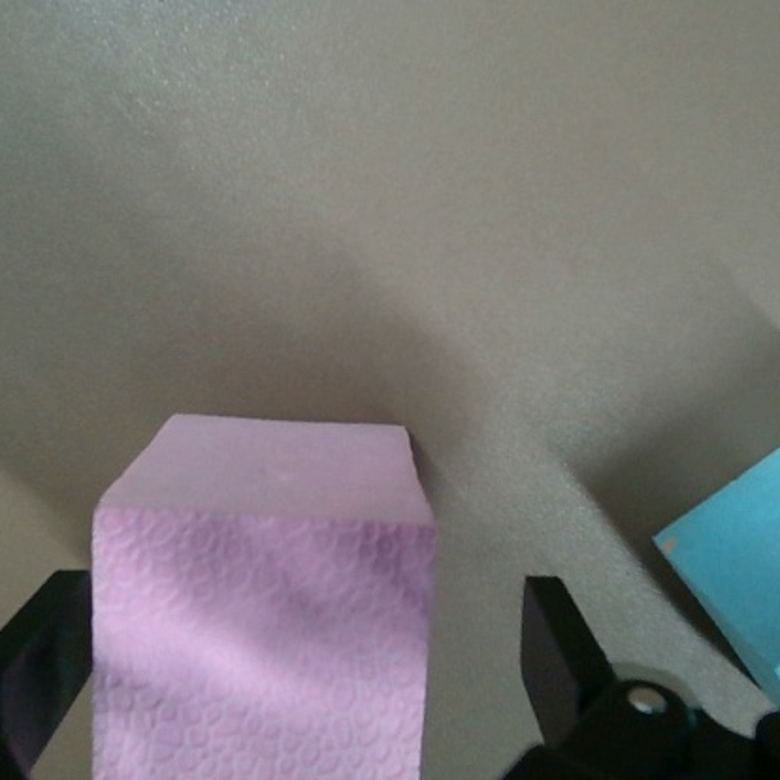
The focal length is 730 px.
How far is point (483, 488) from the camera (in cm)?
19.0
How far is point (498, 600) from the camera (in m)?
0.20
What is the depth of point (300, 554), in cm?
12.2
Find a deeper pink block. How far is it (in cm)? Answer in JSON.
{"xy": [262, 549], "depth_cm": 12.2}
